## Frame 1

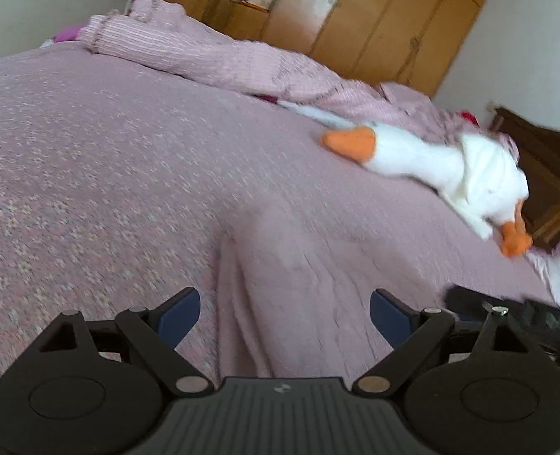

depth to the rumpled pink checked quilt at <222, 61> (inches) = 27.5
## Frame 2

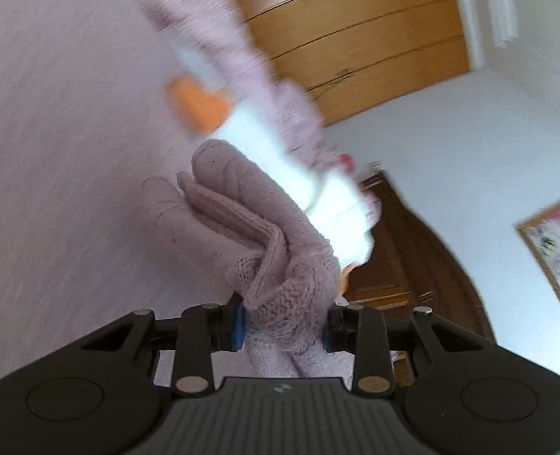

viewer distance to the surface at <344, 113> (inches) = 109.4
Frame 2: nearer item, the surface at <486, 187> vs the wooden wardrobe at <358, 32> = surface at <486, 187>
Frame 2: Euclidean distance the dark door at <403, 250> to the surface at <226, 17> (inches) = 58.0
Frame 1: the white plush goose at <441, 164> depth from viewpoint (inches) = 30.1
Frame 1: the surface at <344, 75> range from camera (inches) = 96.0
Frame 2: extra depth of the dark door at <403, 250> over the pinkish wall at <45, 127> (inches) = 57.0
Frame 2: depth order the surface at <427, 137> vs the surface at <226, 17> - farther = surface at <427, 137>
